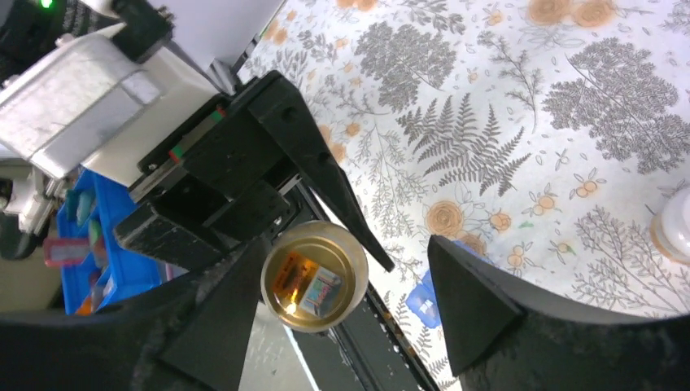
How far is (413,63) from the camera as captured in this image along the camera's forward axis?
1.410 feet

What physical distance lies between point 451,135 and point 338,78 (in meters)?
0.196

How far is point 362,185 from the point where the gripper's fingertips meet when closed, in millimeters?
297

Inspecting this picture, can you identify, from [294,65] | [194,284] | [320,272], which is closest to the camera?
[194,284]

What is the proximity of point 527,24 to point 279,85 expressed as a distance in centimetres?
32.5

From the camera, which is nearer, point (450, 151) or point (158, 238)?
point (158, 238)

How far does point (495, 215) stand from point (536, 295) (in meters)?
0.283

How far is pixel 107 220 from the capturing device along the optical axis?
0.681 meters

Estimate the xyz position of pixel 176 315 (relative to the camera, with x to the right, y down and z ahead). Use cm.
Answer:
(-3.7, 2.5, 7.5)

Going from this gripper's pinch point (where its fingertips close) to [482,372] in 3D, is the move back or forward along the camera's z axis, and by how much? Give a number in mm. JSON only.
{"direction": "back", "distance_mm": 57}

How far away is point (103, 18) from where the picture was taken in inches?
4.24

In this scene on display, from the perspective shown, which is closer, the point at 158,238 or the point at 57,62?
the point at 57,62

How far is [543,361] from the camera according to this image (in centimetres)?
6.3

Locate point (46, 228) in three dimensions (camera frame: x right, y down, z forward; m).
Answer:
(-1.032, 0.099, 1.190)

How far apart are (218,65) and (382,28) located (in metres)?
0.376

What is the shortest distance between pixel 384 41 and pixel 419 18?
0.170 feet

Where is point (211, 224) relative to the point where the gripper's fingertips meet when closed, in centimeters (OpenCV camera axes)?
(-7.5, -0.5, 4.5)

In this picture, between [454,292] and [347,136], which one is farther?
[347,136]

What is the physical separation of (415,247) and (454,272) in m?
0.279

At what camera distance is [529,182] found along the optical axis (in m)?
0.335

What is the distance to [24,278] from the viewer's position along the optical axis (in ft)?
5.479

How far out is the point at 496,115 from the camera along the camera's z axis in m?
0.363

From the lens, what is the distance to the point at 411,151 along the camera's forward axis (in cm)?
41.2

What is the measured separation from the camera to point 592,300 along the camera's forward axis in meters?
0.292

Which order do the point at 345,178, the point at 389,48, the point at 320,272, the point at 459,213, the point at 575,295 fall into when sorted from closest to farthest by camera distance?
the point at 320,272 → the point at 345,178 → the point at 575,295 → the point at 459,213 → the point at 389,48

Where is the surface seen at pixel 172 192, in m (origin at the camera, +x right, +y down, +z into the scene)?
(-0.085, -0.003, 0.169)

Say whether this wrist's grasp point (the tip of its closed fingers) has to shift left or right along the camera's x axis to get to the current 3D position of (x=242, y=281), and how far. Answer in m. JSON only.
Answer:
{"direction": "left", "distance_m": 0.035}
